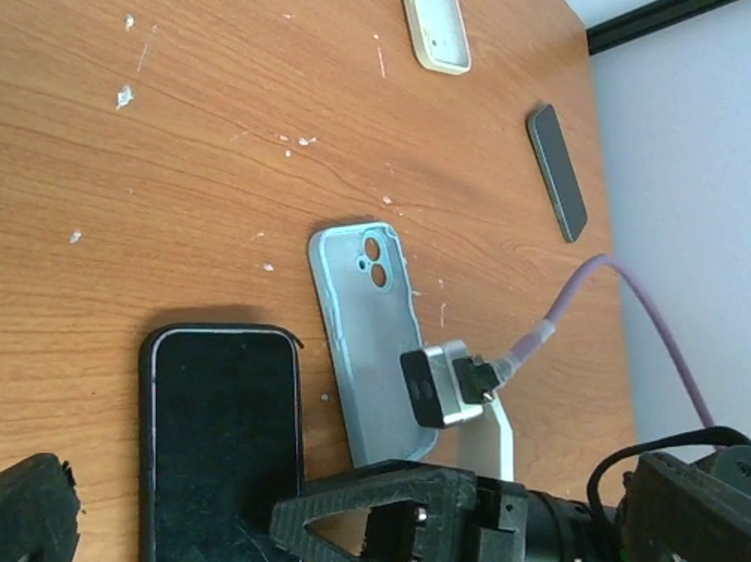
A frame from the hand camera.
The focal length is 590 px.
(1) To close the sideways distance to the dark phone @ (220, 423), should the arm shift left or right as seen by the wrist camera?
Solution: left
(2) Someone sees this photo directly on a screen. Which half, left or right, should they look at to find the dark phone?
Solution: left
